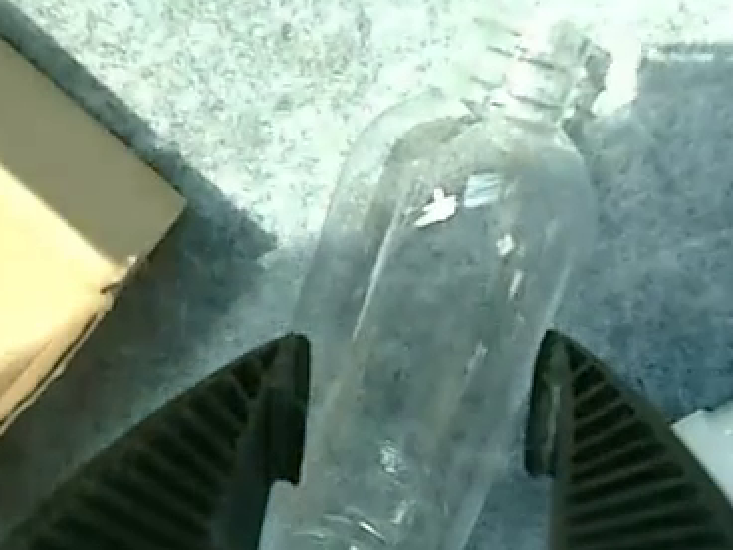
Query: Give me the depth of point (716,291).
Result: 0.167 m
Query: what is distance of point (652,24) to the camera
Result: 0.150 m
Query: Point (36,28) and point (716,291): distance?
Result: 0.132 m
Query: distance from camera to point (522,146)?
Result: 0.159 m
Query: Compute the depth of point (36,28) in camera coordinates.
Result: 0.158 m
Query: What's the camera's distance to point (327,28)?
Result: 0.154 m
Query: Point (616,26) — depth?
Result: 0.150 m
